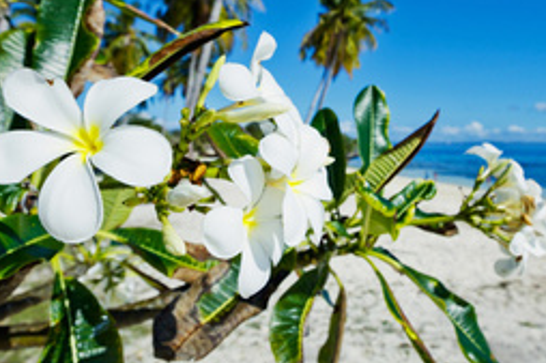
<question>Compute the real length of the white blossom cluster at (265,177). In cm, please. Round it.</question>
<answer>approx. 11 centimeters</answer>
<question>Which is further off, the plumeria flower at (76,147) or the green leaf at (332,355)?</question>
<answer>the green leaf</answer>
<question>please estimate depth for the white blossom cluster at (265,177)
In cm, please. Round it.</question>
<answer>approx. 23 centimeters</answer>
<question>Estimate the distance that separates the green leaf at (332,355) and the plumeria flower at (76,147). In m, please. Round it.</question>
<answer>approx. 0.16 meters</answer>
